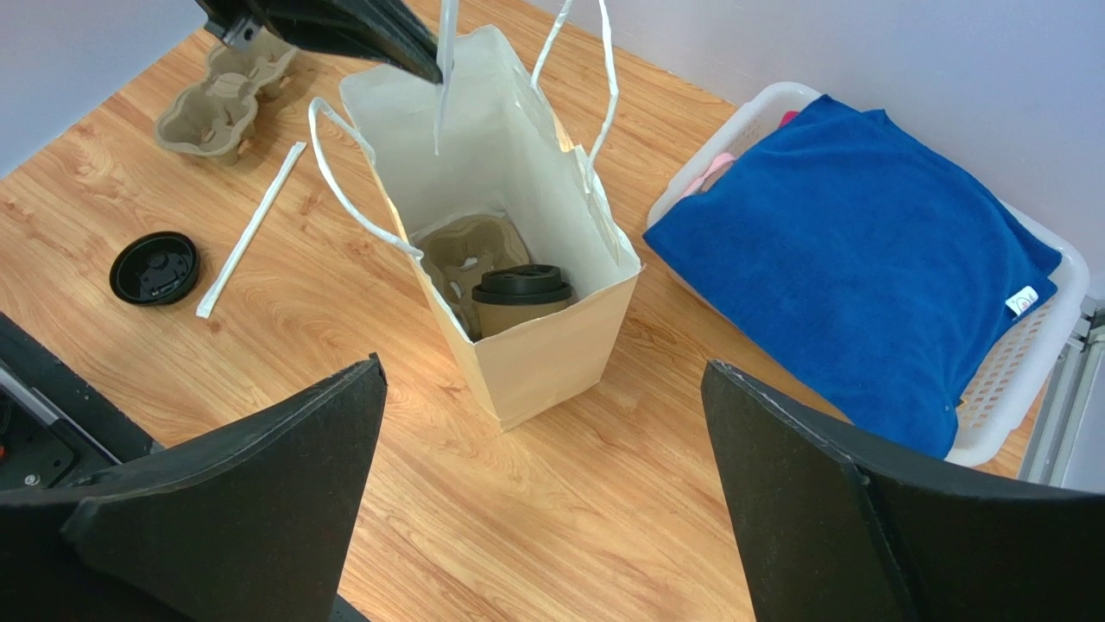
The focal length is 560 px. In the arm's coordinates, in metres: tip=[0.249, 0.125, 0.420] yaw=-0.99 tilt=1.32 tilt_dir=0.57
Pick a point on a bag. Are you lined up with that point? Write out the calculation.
Bag: at (546, 356)
Where the gripper would land, going straight down: (532, 512)
Offset right in the image ~ 0.007 m
Offset up in the image ~ 0.084 m
Image right, in the arm's axes = (cos(yaw), sin(yaw)) = (cos(-0.99), sin(-0.99)) = (0.549, -0.836)
Image up, in the arm's axes = (-sin(yaw), cos(yaw)) = (0.836, 0.549)
Move = offset right * image right + offset up * image up = 0.007 * (0.549, -0.836) + 0.084 * (0.836, 0.549) = (0.074, 0.040) m
Goal = tip + move = (0.249, 0.125) + (0.074, 0.040) = (0.323, 0.165) m
Distance to move = sqrt(0.074**2 + 0.040**2) = 0.084 m
Lined up (within 0.02 m)? 0.084 >= 0.02, so no
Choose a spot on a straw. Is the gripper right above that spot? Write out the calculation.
Straw: at (445, 79)
Where the gripper would land, going straight down: (532, 512)
Offset right in the image ~ -0.046 m
Offset up in the image ~ 0.169 m
Image right, in the arm's axes = (cos(yaw), sin(yaw)) = (cos(-0.99), sin(-0.99)) = (0.549, -0.836)
Image up, in the arm's axes = (-sin(yaw), cos(yaw)) = (0.836, 0.549)
Move = offset right * image right + offset up * image up = -0.046 * (0.549, -0.836) + 0.169 * (0.836, 0.549) = (0.116, 0.131) m
Goal = tip + move = (0.249, 0.125) + (0.116, 0.131) = (0.365, 0.256) m
Distance to move = sqrt(0.116**2 + 0.131**2) = 0.175 m
Lined up (within 0.02 m)? 0.175 >= 0.02, so no
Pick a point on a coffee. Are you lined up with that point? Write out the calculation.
Coffee: at (522, 288)
Where the gripper would land, going straight down: (532, 512)
Offset right in the image ~ -0.011 m
Offset up in the image ~ 0.166 m
Image right, in the arm's axes = (cos(yaw), sin(yaw)) = (cos(-0.99), sin(-0.99)) = (0.549, -0.836)
Image up, in the arm's axes = (-sin(yaw), cos(yaw)) = (0.836, 0.549)
Move = offset right * image right + offset up * image up = -0.011 * (0.549, -0.836) + 0.166 * (0.836, 0.549) = (0.133, 0.100) m
Goal = tip + move = (0.249, 0.125) + (0.133, 0.100) = (0.382, 0.225) m
Distance to move = sqrt(0.133**2 + 0.100**2) = 0.166 m
Lined up (within 0.02 m)? 0.166 >= 0.02, so no
